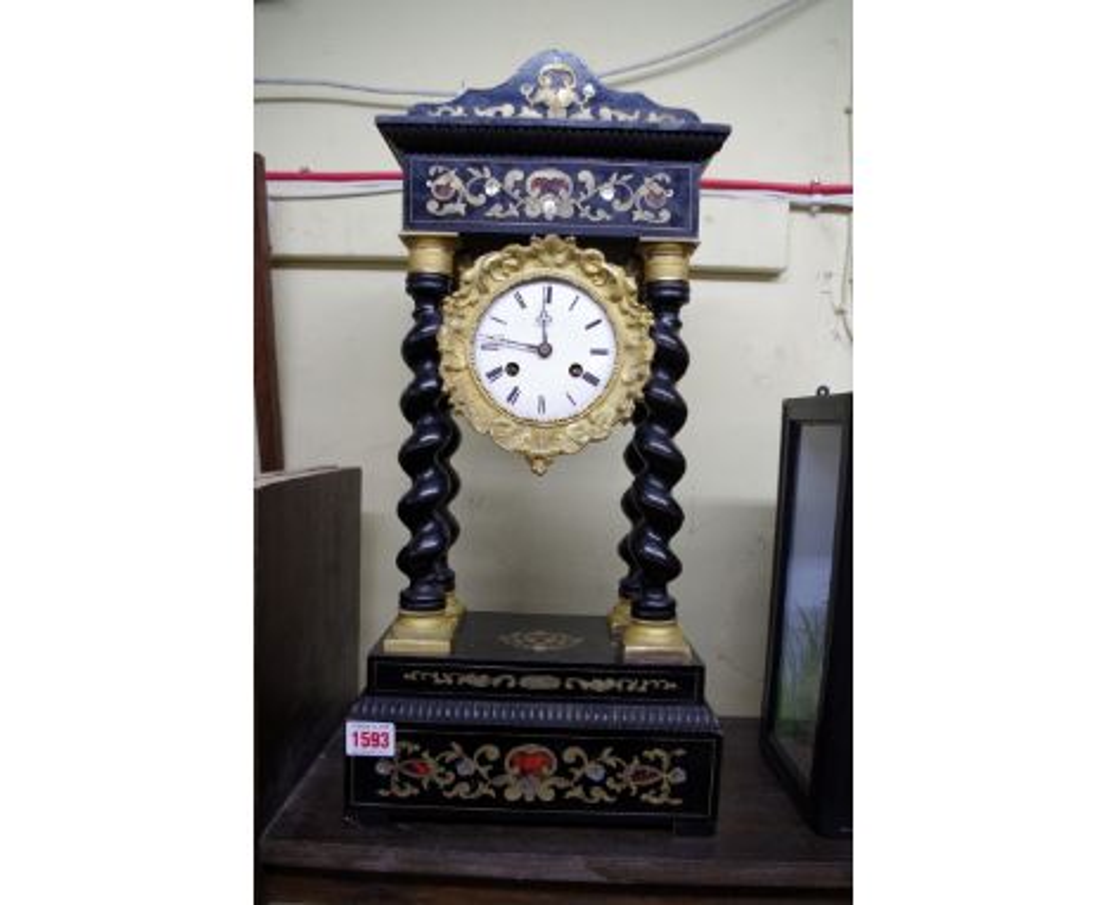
Judging from the image, how far is the black stepped plinth seen at <536, 733> from the glass panel seen at <806, 591>?
(A) 11.5 cm
(B) 21.8 cm
B
Tell me how far into the scene the glass panel sits, measured from the camera.
(A) 50.3 cm
(B) 72.5 cm
B
What's the depth to the white enamel clock dial?
(A) 17.4 cm
(B) 27.1 cm
(C) 42.1 cm
(D) 65.6 cm
D
